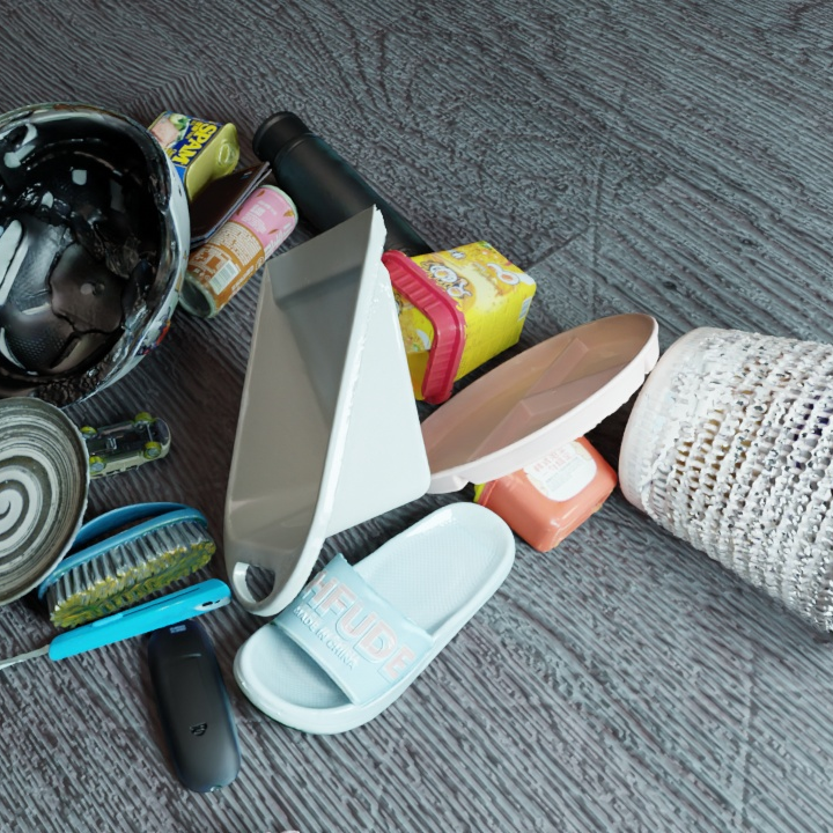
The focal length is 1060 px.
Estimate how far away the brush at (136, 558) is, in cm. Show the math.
Edge pixels: (39, 598), (203, 515)
Actual size across the line of sight ≈ 14.6 cm
Apparent size = √((203 − 39)² + (598 − 515)²) = 184 px
Distance = focal length × actual size ÷ apparent size = 1060 × 14.6 ÷ 184 = 84.1 cm
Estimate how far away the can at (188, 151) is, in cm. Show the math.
Edge pixels: (163, 112), (205, 185)
Actual size across the line of sight ≈ 9.1 cm
Apparent size = √((205 − 163)² + (185 − 112)²) = 84 px
Distance = focal length × actual size ÷ apparent size = 1060 × 9.1 ÷ 84 = 114.8 cm
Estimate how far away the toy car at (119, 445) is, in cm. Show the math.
Edge pixels: (87, 452), (170, 432)
Actual size across the line of sight ≈ 7.4 cm
Apparent size = √((170 − 87)² + (452 − 432)²) = 85 px
Distance = focal length × actual size ÷ apparent size = 1060 × 7.4 ÷ 85 = 92.3 cm
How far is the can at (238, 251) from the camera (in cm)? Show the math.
Edge pixels: (288, 195), (181, 307)
Actual size across the line of sight ≈ 15.1 cm
Apparent size = √((288 − 181)² + (307 − 195)²) = 155 px
Distance = focal length × actual size ÷ apparent size = 1060 × 15.1 ÷ 155 = 103.3 cm
